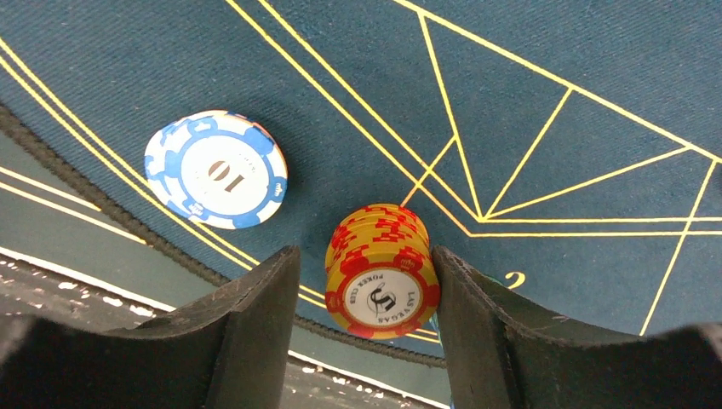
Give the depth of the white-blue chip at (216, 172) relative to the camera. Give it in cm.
It's about 12.1cm away.
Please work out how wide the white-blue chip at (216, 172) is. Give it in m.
0.050m or so.
